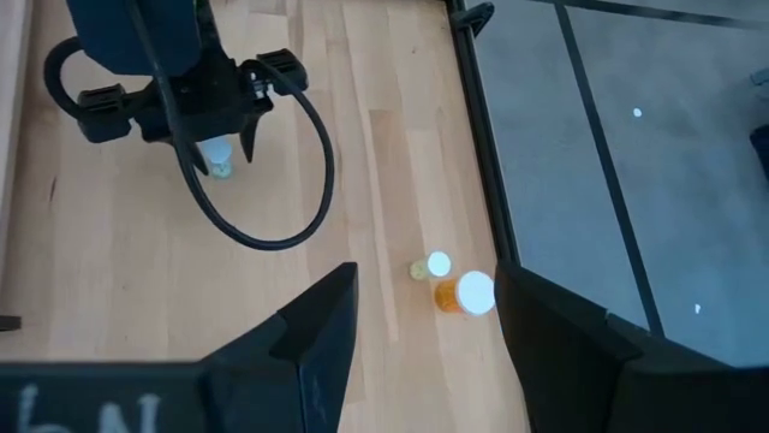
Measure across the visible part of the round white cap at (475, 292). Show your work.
Actual span ≈ 4.6 cm
Endpoints: (475, 271), (475, 315)
Apparent span = 315 − 271 = 44 px
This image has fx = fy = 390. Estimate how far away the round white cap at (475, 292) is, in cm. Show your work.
Depth = focal length × actual span ÷ apparent span = 390 × 4.6 ÷ 44 = 40.8 cm
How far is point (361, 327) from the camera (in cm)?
43.2
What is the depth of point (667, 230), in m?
1.799
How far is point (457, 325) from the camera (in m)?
0.469
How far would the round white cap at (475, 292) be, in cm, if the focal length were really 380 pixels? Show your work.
Depth = focal length × actual span ÷ apparent span = 380 × 4.6 ÷ 44 = 39.7 cm
